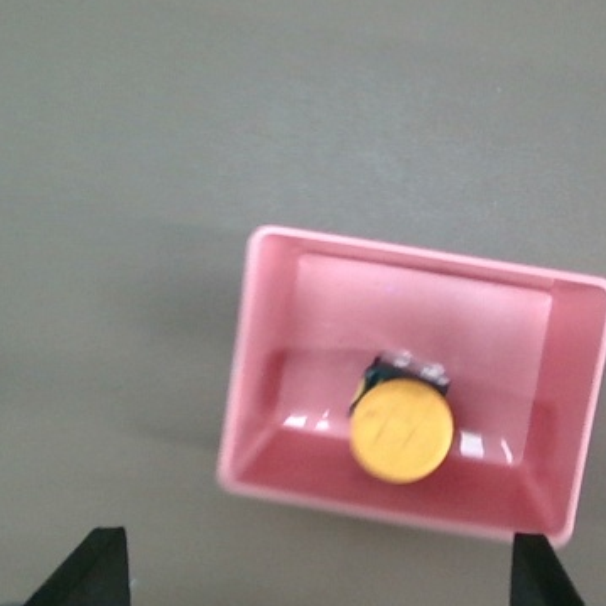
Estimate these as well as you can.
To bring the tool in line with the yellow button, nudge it right.
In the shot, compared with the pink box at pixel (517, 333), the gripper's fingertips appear lower.
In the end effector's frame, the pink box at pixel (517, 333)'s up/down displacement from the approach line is 0.03 metres up.
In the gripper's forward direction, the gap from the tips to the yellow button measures 0.08 metres.
